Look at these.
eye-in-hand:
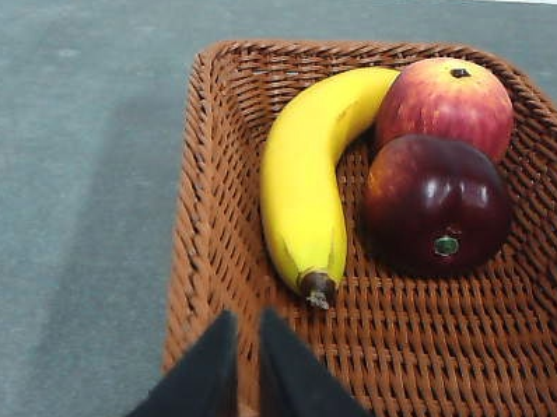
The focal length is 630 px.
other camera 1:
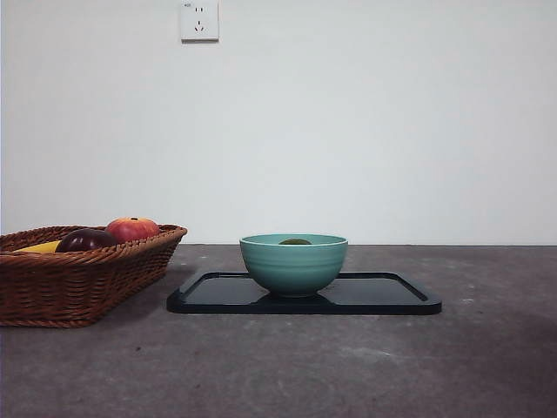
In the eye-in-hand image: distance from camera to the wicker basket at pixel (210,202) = 10 inches
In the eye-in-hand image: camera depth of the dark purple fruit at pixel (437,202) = 11 inches
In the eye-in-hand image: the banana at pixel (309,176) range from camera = 11 inches
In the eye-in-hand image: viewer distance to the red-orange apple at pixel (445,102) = 12 inches
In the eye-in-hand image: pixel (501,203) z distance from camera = 11 inches
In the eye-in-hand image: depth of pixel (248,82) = 15 inches
